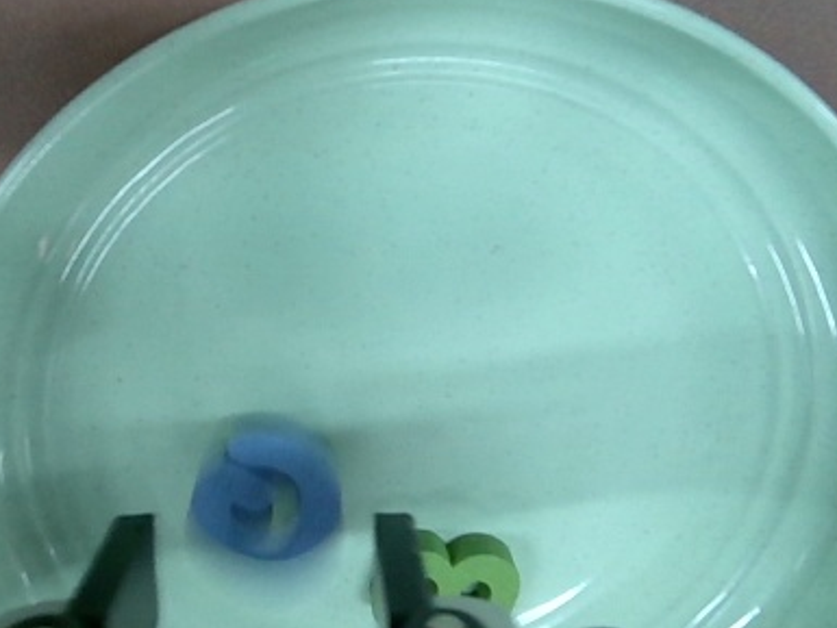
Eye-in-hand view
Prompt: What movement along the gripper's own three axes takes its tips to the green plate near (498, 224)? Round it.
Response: right 5cm; up 6cm; forward 1cm

